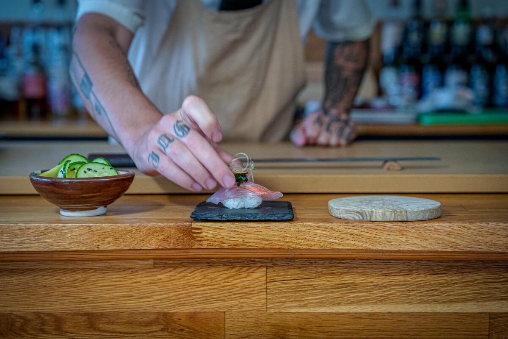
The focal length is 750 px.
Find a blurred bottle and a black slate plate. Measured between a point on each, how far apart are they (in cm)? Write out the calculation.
Blurred bottle: at (483, 60), depth ~ 212.0 cm
Black slate plate: at (243, 213), depth ~ 73.0 cm
Difference in the image plane ~ 74.7 cm
Depth difference = 212.0 - 73.0 = 139.0 cm
Straight-line distance = sqrt(difference in the image plane**2 + depth difference**2) = sqrt(74.7**2 + 139.0**2) = 157.8 cm
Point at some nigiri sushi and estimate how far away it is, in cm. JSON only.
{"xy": [243, 188], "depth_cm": 76.7}
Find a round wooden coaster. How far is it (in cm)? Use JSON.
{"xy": [384, 208], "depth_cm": 72.7}
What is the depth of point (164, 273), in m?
0.749
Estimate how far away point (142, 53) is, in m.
1.389
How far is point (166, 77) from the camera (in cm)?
140.8
